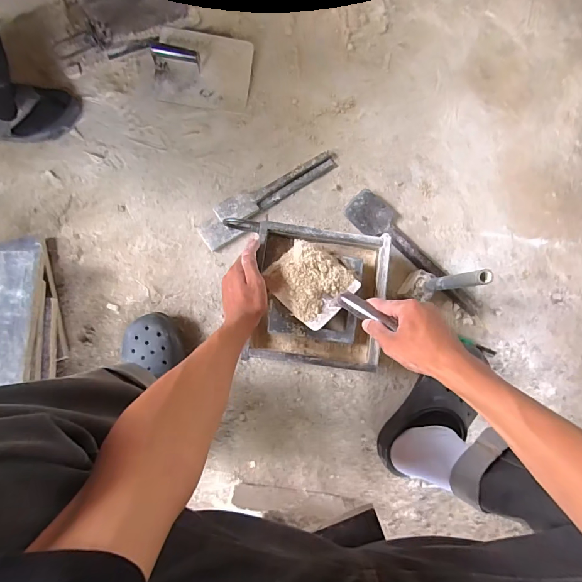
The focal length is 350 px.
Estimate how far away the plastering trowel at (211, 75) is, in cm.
77.6
